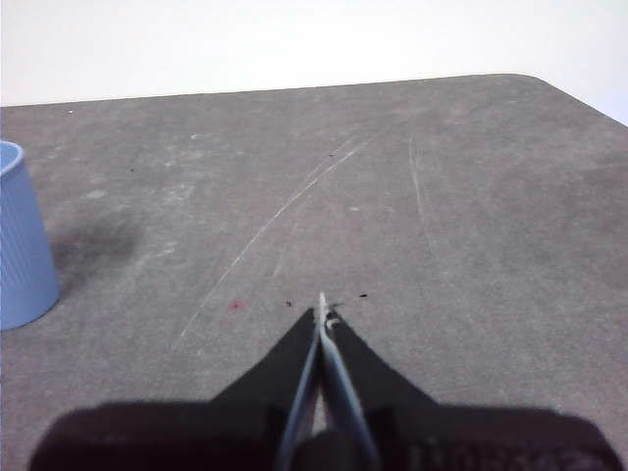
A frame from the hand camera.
Which is the closer of the two, the surface at 457,443 or the surface at 83,380?
the surface at 457,443
the depth at the surface at 372,456?
roughly 2.8 in
Looking at this photo, what's the depth of the surface at 90,300?
roughly 12.3 in
distance from camera to the surface at 503,326?
roughly 11.0 in
Quick one: depth of the surface at 245,117?
roughly 24.5 in
distance from camera to the surface at 218,361?
roughly 10.4 in
